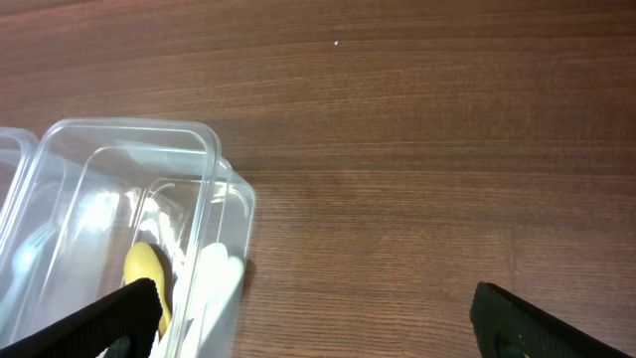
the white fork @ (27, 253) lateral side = Left.
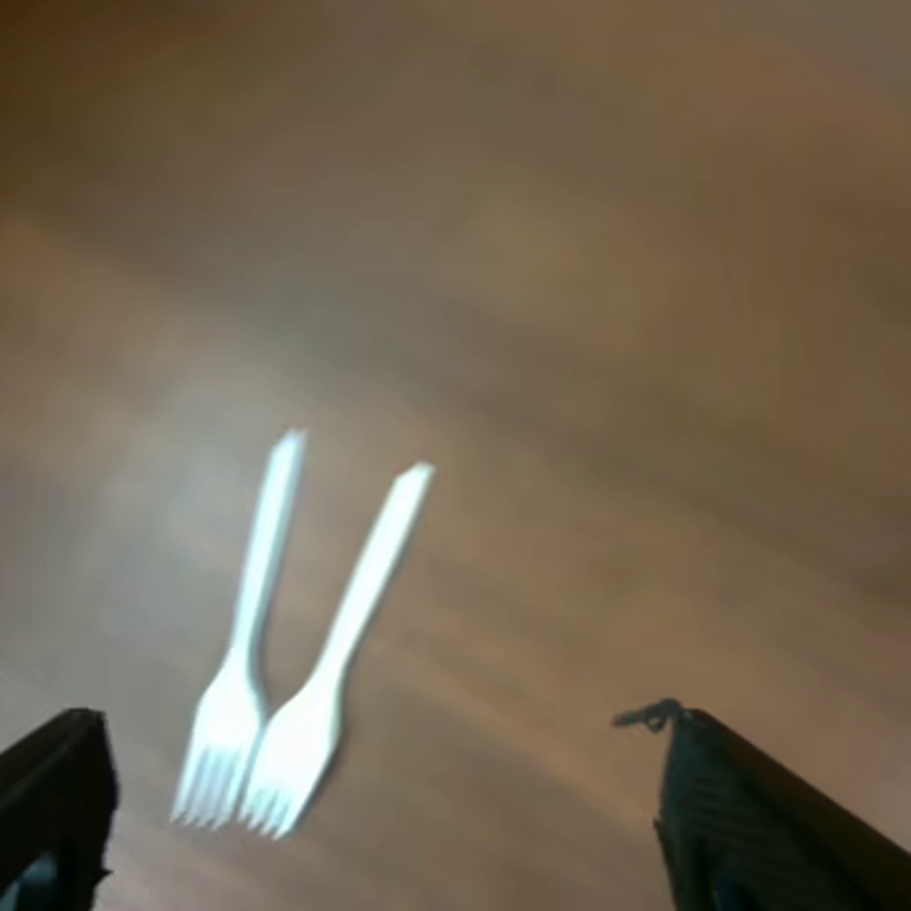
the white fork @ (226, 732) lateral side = Left.
